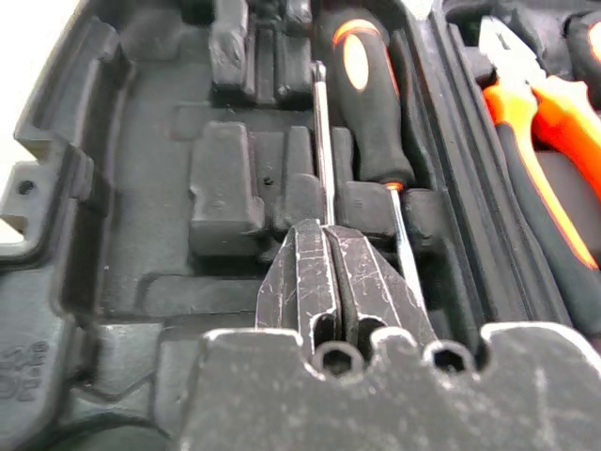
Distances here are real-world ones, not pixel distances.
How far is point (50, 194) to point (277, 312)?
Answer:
~8.4 cm.
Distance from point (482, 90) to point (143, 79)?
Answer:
~14.8 cm.
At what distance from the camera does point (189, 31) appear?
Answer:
~17.6 cm.
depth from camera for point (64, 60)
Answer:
~13.6 cm.
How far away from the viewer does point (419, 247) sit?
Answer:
~12.0 cm.
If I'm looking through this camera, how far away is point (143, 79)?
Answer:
~16.2 cm.
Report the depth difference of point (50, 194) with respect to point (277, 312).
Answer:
~4.2 cm.
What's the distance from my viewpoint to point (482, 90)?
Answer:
~16.0 cm.
